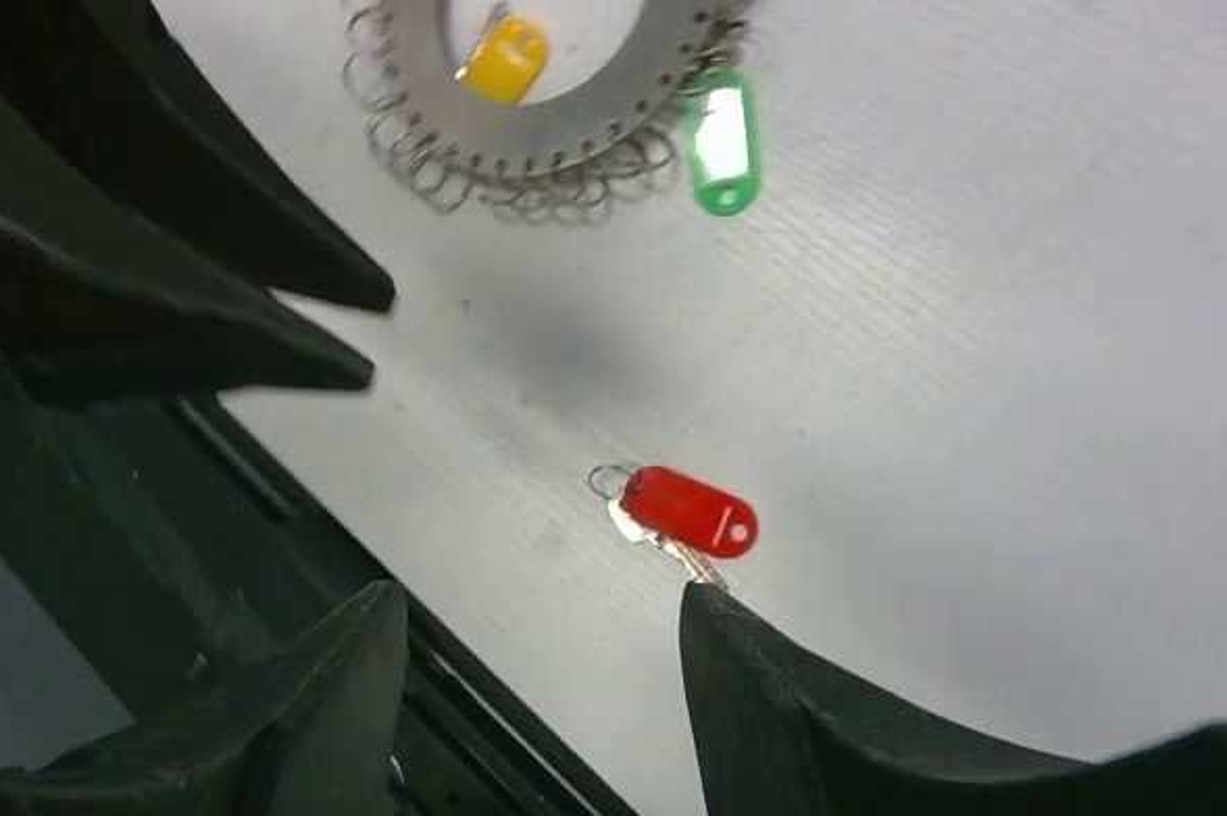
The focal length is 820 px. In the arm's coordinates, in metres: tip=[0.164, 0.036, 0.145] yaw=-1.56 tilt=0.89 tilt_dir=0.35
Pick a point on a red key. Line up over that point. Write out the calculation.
Red key: at (673, 504)
Where the gripper would land: (707, 534)
Gap right in the picture ≈ -0.011 m
Gap up in the picture ≈ 0.010 m
Picture right, in the arm's axes = (cos(yaw), sin(yaw)) = (cos(-1.56), sin(-1.56)) = (0.011, -1.000)
Picture up, in the arm's axes = (-sin(yaw), cos(yaw)) = (1.000, 0.011)
Move = gap right × picture right + gap up × picture up = -0.011 × (0.011, -1.000) + 0.010 × (1.000, 0.011) = (0.010, 0.011) m
Goal = tip + move = (0.164, 0.036) + (0.010, 0.011) = (0.174, 0.047) m
Distance to move = √(0.010² + 0.011²) = 0.015 m
Already lined up (within 0.02 m)? 0.015 < 0.02, so yes
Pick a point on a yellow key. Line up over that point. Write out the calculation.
Yellow key: at (507, 63)
Where the gripper would land: (707, 534)
Gap right in the picture ≈ -0.076 m
Gap up in the picture ≈ 0.175 m
Picture right, in the arm's axes = (cos(yaw), sin(yaw)) = (cos(-1.56), sin(-1.56)) = (0.011, -1.000)
Picture up, in the arm's axes = (-sin(yaw), cos(yaw)) = (1.000, 0.011)
Move = gap right × picture right + gap up × picture up = -0.076 × (0.011, -1.000) + 0.175 × (1.000, 0.011) = (0.174, 0.078) m
Goal = tip + move = (0.164, 0.036) + (0.174, 0.078) = (0.338, 0.114) m
Distance to move = √(0.174² + 0.078²) = 0.191 m
Already lined up (within 0.02 m)? 0.191 ≥ 0.02, so no
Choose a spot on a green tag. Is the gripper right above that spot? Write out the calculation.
Green tag: at (719, 115)
Where the gripper would land: (707, 534)
Gap right in the picture ≈ 0.004 m
Gap up in the picture ≈ 0.144 m
Picture right, in the arm's axes = (cos(yaw), sin(yaw)) = (cos(-1.56), sin(-1.56)) = (0.011, -1.000)
Picture up, in the arm's axes = (-sin(yaw), cos(yaw)) = (1.000, 0.011)
Move = gap right × picture right + gap up × picture up = 0.004 × (0.011, -1.000) + 0.144 × (1.000, 0.011) = (0.144, -0.002) m
Goal = tip + move = (0.164, 0.036) + (0.144, -0.002) = (0.308, 0.034) m
Distance to move = √(0.144² + (-0.002)²) = 0.144 m
Lined up (within 0.02 m)? 0.144 ≥ 0.02, so no
